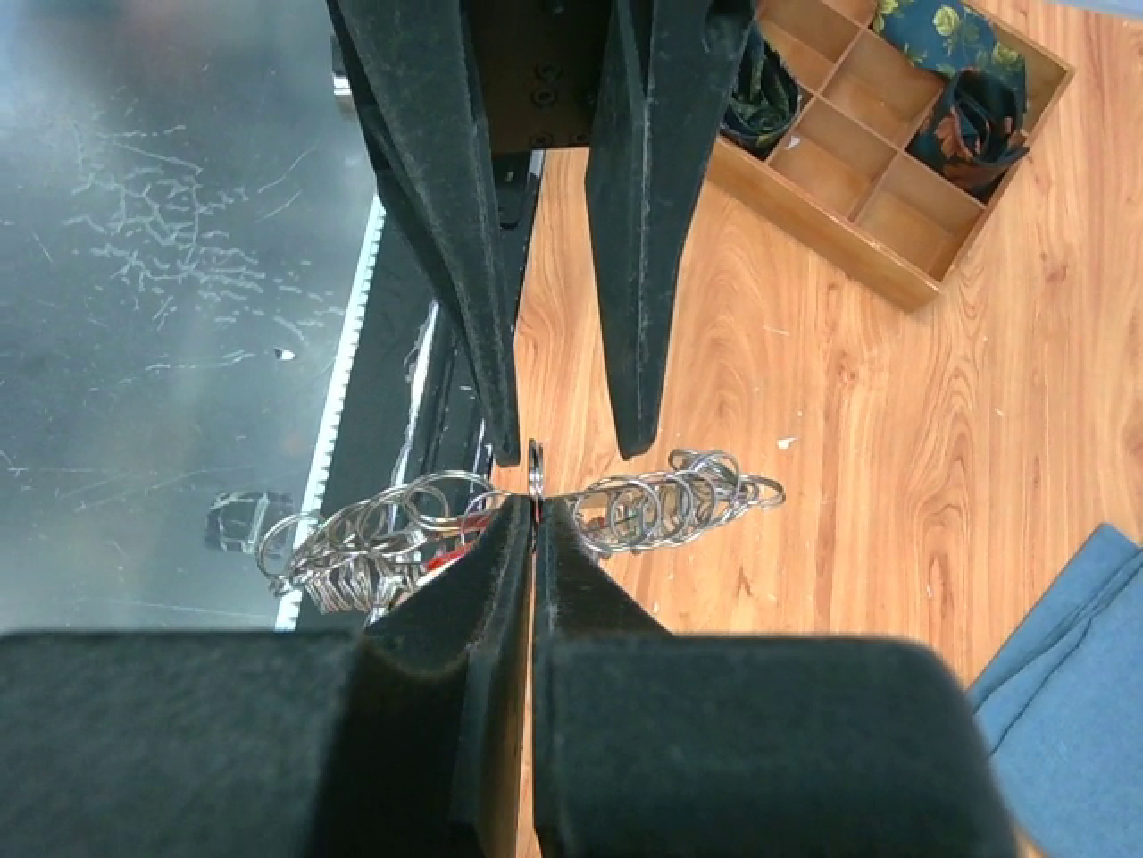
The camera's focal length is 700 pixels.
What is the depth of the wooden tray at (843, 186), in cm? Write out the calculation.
Physical span ~ 18.3 cm
Opposite edges: (791, 235), (909, 62)
Apparent span = sqrt((909 - 791)**2 + (235 - 62)**2) = 209 px
Depth = focal length * physical span / apparent span = 700 * 18.3 / 209 = 61.3 cm
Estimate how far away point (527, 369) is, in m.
0.55
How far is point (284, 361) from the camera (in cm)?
52.7
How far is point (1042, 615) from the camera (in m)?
0.54
